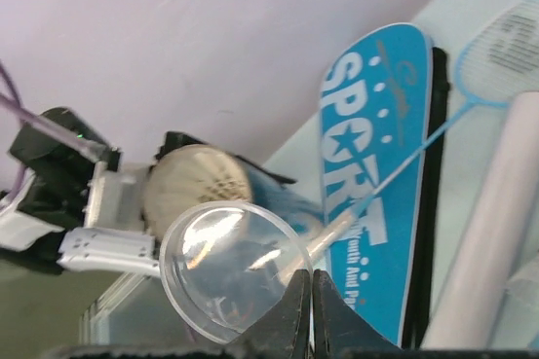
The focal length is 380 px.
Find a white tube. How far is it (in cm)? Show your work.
Location: (473, 291)
Endpoints: (472, 216), (523, 234)
Apparent span = √((523 − 472)² + (234 − 216)²) = 54 px
True span ≈ 6.0 cm
Distance = focal length × true span ÷ apparent span = 380 × 6.0 ÷ 54 = 42.2 cm
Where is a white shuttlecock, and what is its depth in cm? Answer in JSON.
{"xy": [538, 286], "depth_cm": 41.7}
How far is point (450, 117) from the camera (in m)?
0.603
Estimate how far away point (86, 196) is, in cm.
38.1
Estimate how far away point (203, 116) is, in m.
0.790
